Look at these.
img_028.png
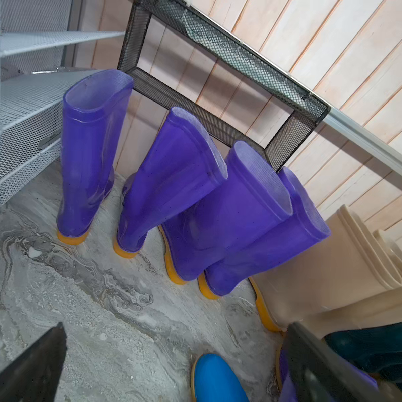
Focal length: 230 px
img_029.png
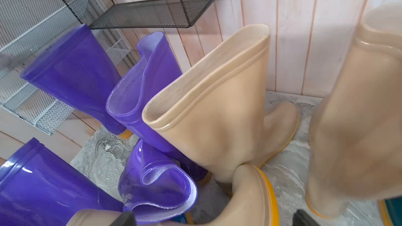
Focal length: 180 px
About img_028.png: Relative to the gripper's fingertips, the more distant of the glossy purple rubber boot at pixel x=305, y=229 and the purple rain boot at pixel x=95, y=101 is the glossy purple rubber boot.
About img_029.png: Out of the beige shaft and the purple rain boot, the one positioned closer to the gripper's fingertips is the beige shaft.
